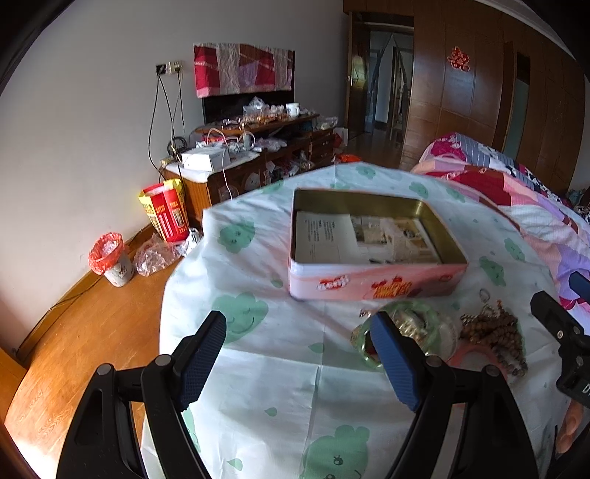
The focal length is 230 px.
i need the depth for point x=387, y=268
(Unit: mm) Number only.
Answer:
193
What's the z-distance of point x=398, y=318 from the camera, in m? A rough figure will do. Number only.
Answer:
0.18
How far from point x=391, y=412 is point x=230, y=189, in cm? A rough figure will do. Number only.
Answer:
118
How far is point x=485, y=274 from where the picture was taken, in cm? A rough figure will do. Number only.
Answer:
24
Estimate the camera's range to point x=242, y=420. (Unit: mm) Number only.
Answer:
124
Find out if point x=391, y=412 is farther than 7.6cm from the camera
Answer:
yes
